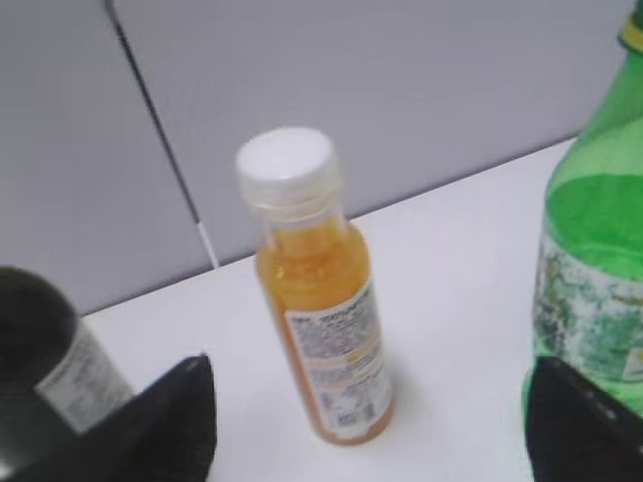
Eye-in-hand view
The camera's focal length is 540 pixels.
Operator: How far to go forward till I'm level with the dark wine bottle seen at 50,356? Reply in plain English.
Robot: Counting only the direction the gripper points, the dark wine bottle seen at 50,356 is ahead of the jaw tips by 78 millimeters.
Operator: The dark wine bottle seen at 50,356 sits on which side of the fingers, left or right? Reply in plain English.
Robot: Relative to the end effector, the dark wine bottle seen at 50,356 falls on the left.
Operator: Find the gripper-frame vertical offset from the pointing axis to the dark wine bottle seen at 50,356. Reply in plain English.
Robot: In the gripper's own frame, the vertical correction needed to align with the dark wine bottle seen at 50,356 is 37 millimeters down.
